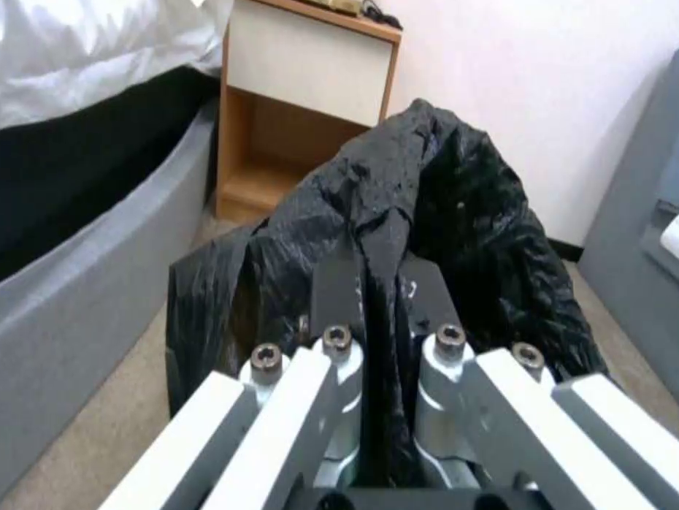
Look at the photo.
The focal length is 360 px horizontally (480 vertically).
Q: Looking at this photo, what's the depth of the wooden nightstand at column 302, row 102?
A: About 0.846 metres.
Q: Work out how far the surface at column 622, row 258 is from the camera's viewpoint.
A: About 1.086 metres.
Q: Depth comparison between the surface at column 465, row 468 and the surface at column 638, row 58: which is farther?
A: The surface at column 638, row 58.
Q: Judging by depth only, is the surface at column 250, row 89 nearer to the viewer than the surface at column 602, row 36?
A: Yes.
